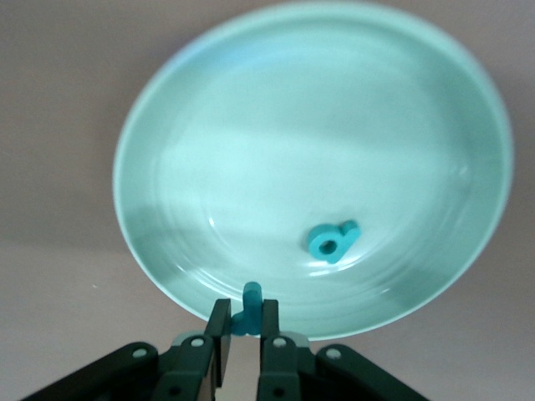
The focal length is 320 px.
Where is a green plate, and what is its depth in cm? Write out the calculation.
Pixel: (333, 124)
Edge pixels: (122, 129), (505, 204)
Apparent size = √((505 - 122)² + (204 - 129)²) = 390 px
Real size ≈ 18.8 cm
Distance from the camera = focal length · real size / apparent size = 320 · 18.8 / 390 = 15.4 cm
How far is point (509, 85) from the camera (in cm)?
15.6
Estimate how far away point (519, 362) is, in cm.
27.3
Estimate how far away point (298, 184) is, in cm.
17.9
